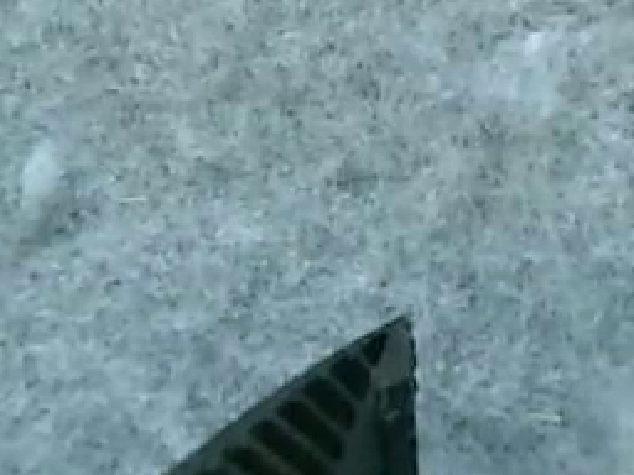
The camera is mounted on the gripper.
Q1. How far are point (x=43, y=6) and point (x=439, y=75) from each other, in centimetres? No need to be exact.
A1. 5 centimetres

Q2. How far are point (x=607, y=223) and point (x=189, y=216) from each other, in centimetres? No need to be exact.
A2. 5 centimetres

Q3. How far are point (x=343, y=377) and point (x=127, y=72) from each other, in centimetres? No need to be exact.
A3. 5 centimetres

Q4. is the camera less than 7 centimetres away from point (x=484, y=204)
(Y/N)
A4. N

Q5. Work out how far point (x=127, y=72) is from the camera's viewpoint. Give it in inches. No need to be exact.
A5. 6 inches

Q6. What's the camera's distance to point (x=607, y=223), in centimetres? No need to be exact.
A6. 13 centimetres

